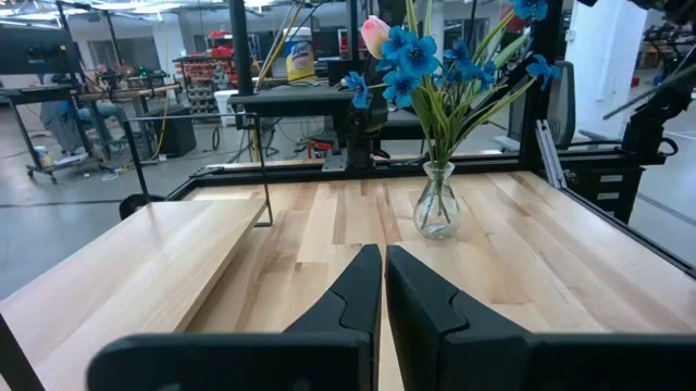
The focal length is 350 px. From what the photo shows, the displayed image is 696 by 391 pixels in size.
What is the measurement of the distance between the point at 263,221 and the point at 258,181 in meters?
0.27

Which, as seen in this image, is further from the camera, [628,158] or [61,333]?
[628,158]

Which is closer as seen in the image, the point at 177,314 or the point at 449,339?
the point at 449,339

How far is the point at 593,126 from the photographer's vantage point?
3659 millimetres

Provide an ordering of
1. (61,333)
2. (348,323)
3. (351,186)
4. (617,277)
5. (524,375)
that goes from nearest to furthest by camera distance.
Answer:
(524,375)
(348,323)
(61,333)
(617,277)
(351,186)

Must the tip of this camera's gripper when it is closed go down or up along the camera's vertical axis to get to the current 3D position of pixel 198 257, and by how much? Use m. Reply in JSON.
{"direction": "down", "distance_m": 0.057}

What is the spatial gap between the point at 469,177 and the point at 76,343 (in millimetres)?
723

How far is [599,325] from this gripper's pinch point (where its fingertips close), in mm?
376

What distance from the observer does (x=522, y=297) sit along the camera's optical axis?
418mm

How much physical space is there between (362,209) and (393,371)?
374 mm

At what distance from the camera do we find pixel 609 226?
0.56 metres

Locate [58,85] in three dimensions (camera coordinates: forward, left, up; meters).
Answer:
(3.642, 3.067, 1.195)

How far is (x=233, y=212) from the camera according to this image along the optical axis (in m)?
0.57

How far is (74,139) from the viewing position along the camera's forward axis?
13.138 feet

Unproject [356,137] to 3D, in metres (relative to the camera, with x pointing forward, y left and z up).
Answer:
(0.781, -0.011, 0.137)

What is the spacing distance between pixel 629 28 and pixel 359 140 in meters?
3.89

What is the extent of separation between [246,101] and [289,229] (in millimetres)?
668

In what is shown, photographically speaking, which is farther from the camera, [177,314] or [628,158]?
[628,158]

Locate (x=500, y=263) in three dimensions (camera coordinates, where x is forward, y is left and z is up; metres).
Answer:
(0.487, -0.208, -0.089)

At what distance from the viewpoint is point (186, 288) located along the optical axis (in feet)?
1.29

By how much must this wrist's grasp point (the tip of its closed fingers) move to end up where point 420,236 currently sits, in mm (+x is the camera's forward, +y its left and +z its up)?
(461, -102, -41)

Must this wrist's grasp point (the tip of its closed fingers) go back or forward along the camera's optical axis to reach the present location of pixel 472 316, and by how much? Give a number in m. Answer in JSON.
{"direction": "back", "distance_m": 0.047}

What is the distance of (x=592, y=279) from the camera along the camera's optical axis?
17.18 inches

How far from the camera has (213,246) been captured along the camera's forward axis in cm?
48.0

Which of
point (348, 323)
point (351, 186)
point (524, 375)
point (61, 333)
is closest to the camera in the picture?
point (524, 375)

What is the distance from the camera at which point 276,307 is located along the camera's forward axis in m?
0.43

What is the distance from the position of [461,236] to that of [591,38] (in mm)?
3958
